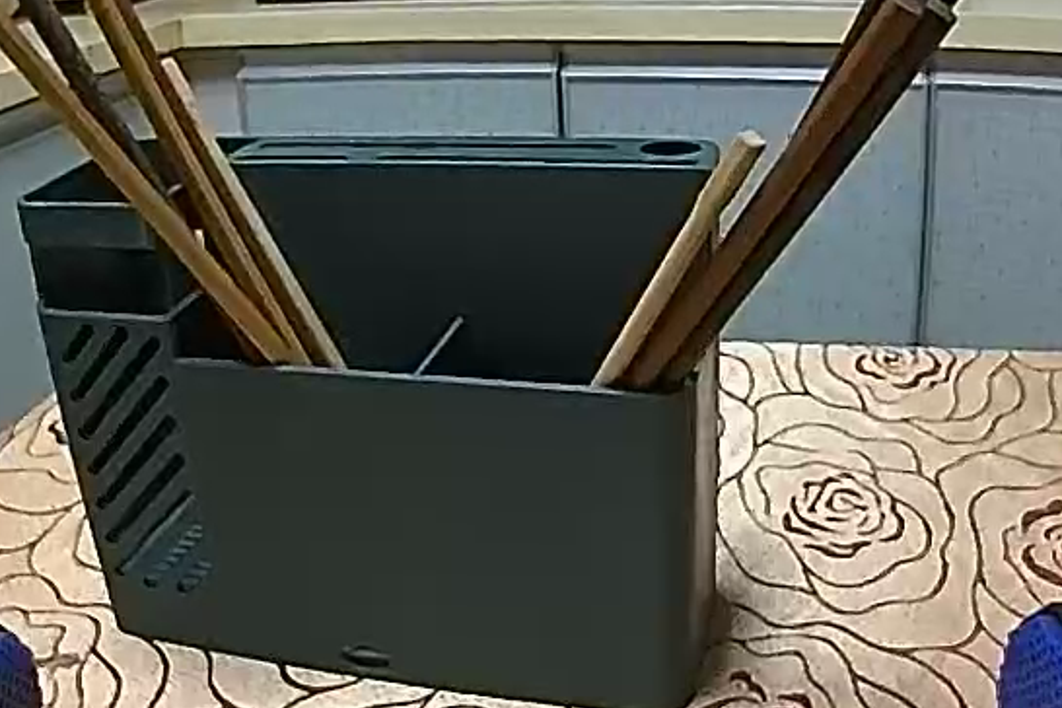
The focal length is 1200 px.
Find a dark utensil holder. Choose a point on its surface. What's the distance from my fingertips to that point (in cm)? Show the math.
Where the fingertips would meet: pixel (529, 626), depth ≈ 12.9 cm
Dark utensil holder: pixel (502, 526), depth ≈ 34.5 cm
Forward = object depth − fingertip depth = 34.5 − 12.9 = 21.6 cm
Right of the fingertips ≈ -0.6 cm
Down from the fingertips ≈ 3.0 cm
Straight-line distance = √(forward² + right² + down²) = √(21.6² + (-0.6)² + 3.0²) = 21.8 cm
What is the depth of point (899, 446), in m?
0.511
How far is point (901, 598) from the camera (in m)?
0.406
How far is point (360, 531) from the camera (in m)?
0.360
